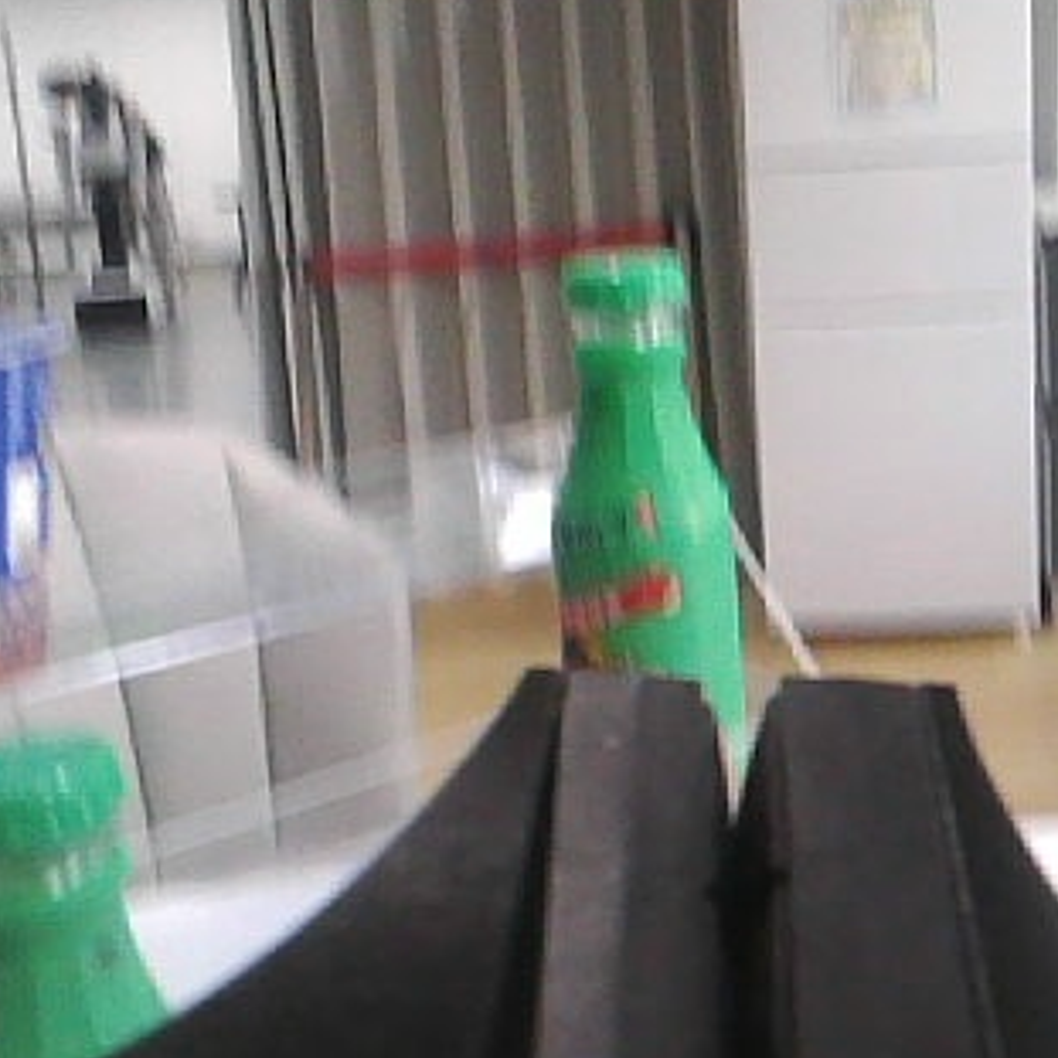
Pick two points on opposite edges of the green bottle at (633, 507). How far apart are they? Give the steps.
True size ≈ 6.1 cm
Edge pixels: (555, 514), (727, 500)
Size in pixels = √((727 − 555)² + (514 − 500)²) = 173 px
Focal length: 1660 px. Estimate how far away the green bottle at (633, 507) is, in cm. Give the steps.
Distance = focal length × true size ÷ size in pixels = 1660 × 6.1 ÷ 173 = 58.5 cm
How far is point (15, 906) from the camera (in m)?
0.38
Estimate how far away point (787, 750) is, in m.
0.10
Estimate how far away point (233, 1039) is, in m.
0.07
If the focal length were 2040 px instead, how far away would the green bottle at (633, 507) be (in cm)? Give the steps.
Distance = focal length × true size ÷ size in pixels = 2040 × 6.1 ÷ 173 = 71.9 cm
